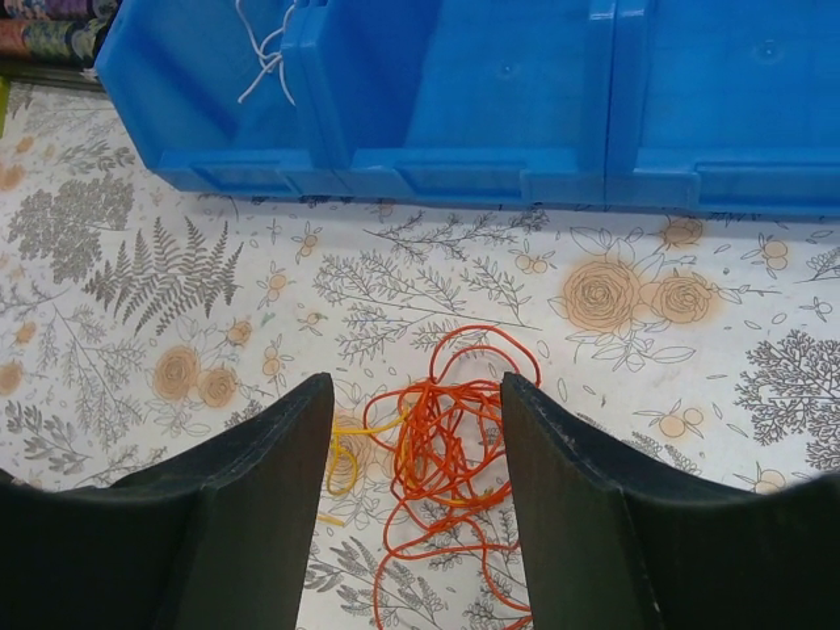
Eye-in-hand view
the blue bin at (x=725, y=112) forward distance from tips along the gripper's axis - 20 centimeters
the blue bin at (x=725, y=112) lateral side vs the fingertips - right
